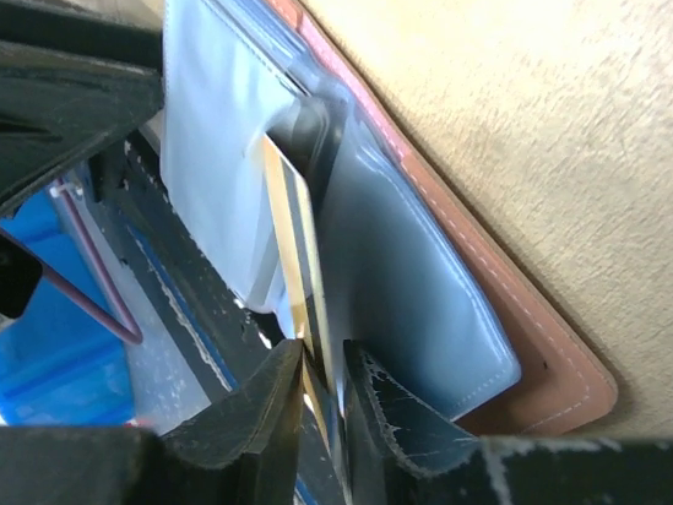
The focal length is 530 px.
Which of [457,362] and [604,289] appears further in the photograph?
[457,362]

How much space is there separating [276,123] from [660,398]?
0.095 meters

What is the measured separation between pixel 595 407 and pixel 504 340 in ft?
0.064

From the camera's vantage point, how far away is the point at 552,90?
8.2 centimetres

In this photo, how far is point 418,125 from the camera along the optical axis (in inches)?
4.23

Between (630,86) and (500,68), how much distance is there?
21 mm

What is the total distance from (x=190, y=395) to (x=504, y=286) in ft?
0.930

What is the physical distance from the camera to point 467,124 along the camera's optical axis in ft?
0.320

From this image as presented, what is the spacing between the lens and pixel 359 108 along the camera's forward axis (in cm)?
11.6

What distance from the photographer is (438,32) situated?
0.312 ft

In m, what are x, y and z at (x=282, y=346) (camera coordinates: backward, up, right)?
(-0.132, -0.023, -0.013)

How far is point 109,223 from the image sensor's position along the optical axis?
35.2 cm

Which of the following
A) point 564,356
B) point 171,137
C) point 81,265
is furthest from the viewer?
point 81,265

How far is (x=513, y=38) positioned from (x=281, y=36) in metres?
0.059

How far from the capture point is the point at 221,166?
0.157 m

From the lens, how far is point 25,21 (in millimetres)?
175

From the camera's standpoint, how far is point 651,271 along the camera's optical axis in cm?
8.0

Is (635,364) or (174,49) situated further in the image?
(174,49)

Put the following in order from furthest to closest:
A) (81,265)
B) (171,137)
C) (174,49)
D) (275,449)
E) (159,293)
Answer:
(81,265)
(159,293)
(171,137)
(174,49)
(275,449)

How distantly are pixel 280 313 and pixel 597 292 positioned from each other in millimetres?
109

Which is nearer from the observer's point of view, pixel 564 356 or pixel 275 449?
pixel 275 449

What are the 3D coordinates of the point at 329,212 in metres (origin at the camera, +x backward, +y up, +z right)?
(-0.134, 0.010, -0.002)

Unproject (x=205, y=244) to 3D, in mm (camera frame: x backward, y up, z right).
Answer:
(-189, 3, -47)
